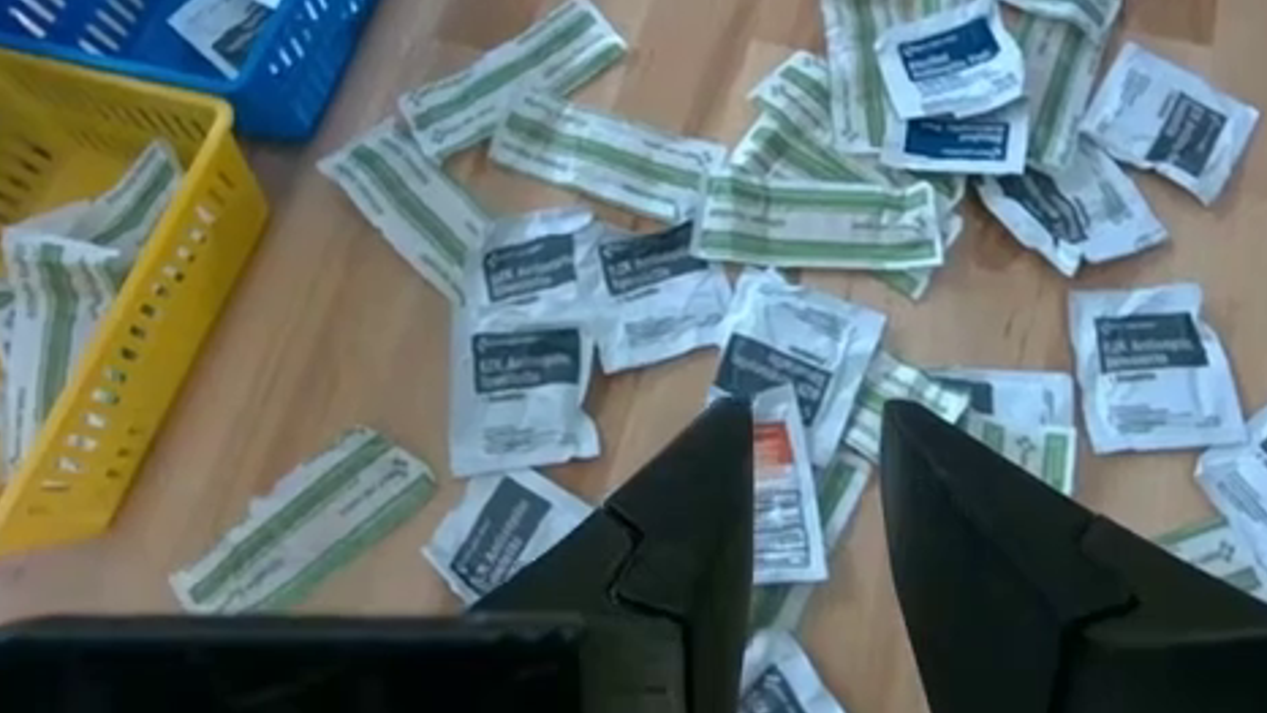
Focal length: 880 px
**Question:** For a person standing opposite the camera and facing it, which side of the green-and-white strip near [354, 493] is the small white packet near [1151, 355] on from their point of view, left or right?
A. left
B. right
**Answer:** A

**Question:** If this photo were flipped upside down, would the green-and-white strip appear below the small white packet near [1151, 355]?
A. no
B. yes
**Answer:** A

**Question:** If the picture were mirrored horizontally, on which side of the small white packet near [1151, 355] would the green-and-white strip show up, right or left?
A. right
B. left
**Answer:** A

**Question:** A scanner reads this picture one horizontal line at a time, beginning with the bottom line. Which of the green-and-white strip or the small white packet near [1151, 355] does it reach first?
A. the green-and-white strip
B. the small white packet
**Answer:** A

